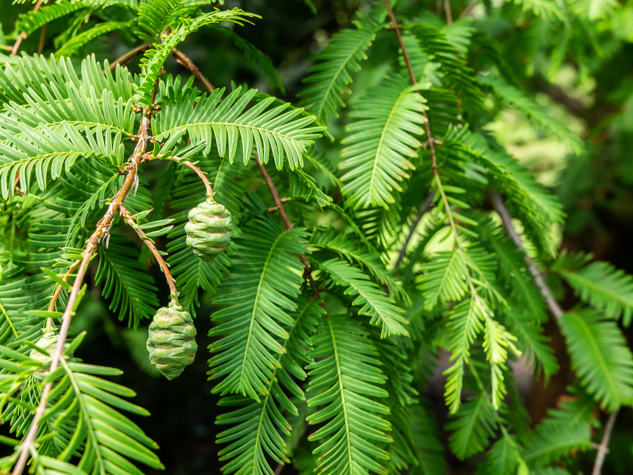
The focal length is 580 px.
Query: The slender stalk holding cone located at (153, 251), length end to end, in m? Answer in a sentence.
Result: The maximum extent of the slender stalk holding cone located at (153, 251) is roughly 0.03 m.
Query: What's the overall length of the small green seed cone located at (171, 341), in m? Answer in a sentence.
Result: Taking its longest dimension, the small green seed cone located at (171, 341) measures about 0.02 m.
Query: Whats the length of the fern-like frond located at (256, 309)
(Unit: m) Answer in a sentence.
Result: The physical length of the fern-like frond located at (256, 309) comes to roughly 0.05 m.
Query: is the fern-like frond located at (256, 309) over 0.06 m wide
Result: no
